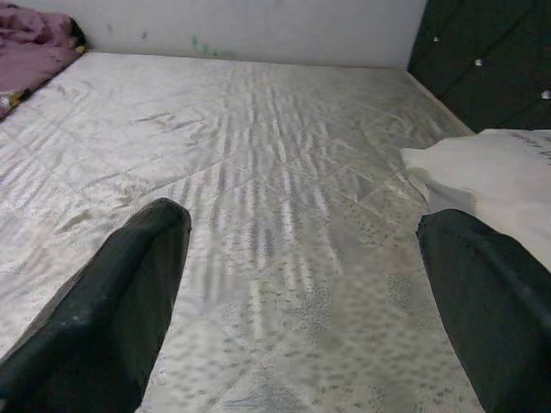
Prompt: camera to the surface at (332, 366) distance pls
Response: Depth: 45.0 centimetres.

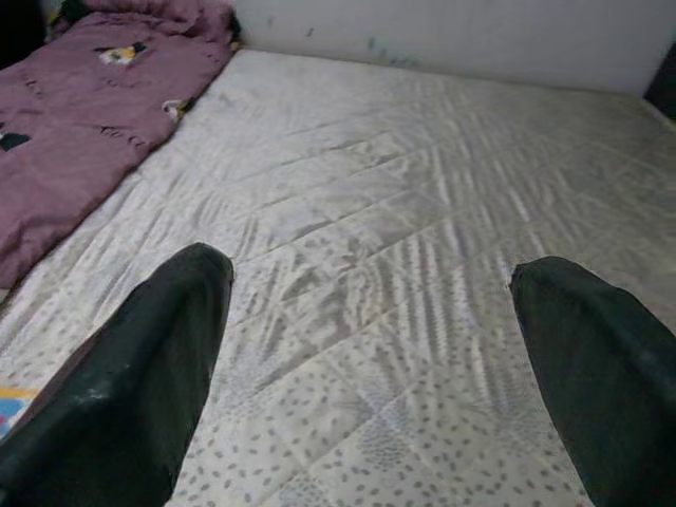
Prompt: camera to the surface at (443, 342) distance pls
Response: Depth: 55.2 centimetres.

